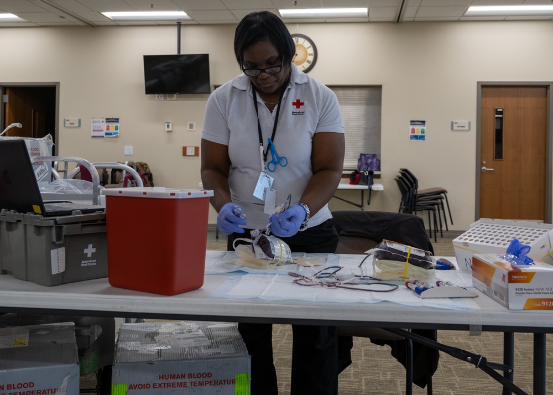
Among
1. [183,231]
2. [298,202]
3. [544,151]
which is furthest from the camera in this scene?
[544,151]

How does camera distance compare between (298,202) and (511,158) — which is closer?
(298,202)

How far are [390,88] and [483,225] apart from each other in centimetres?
518

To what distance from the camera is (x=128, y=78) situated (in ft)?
21.9

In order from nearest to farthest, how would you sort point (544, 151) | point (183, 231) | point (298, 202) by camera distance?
point (183, 231), point (298, 202), point (544, 151)

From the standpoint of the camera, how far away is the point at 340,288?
3.62 ft

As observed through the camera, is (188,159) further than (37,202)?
Yes

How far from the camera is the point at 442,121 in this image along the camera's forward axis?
625 centimetres

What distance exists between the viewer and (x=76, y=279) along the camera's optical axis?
116cm

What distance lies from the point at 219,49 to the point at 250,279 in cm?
579

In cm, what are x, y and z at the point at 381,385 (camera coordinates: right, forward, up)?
(46, 210, -82)

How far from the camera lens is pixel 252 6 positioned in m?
5.74

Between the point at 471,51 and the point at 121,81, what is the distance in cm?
468

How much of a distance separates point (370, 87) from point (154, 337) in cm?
567

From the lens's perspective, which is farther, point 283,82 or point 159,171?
point 159,171

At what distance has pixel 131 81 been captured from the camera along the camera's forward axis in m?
6.65

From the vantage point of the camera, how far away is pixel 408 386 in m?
1.60

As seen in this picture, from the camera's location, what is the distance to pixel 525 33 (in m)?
6.12

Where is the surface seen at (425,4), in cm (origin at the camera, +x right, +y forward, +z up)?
(171, 553, 222)

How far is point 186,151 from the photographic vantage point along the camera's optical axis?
6578 millimetres

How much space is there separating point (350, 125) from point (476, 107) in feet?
5.29

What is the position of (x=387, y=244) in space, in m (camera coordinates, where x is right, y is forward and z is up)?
(0.28, 1.21, -0.12)

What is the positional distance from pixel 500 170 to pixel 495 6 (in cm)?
202
